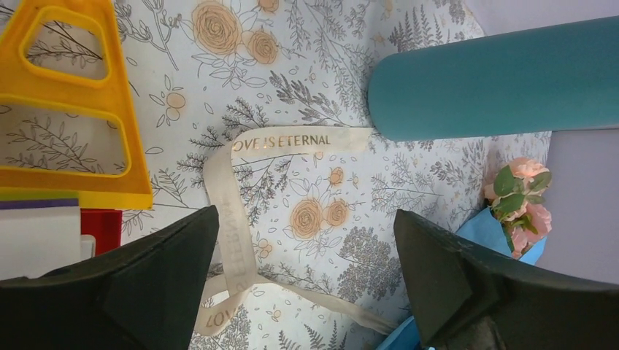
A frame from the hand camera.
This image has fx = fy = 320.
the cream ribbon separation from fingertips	0.142 m
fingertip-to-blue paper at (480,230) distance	0.439 m
